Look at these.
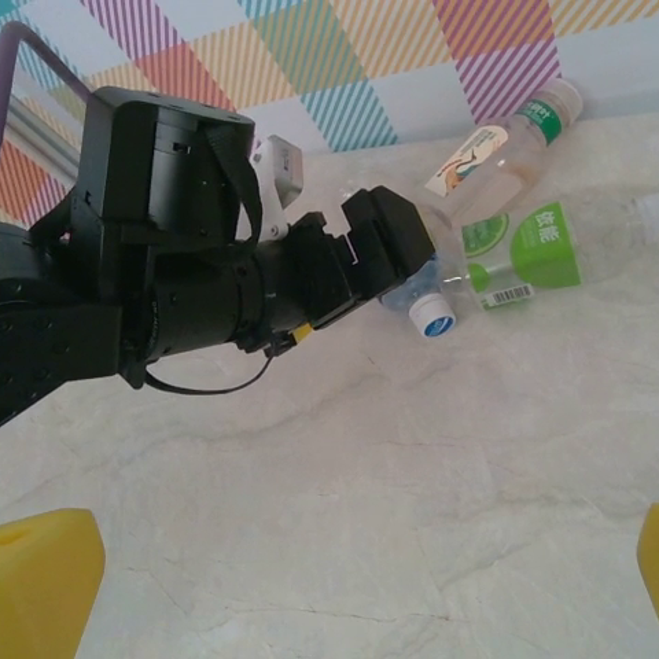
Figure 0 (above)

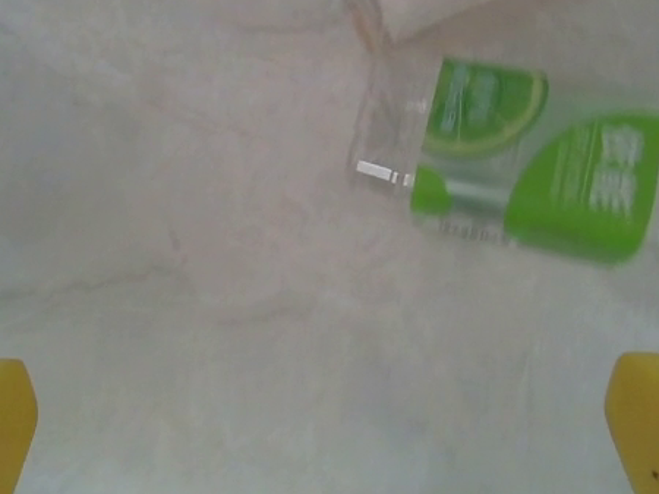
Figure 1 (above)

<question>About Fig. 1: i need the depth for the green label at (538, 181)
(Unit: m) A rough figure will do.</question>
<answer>0.18 m</answer>
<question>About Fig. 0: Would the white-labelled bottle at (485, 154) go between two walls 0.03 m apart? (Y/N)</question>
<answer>N</answer>
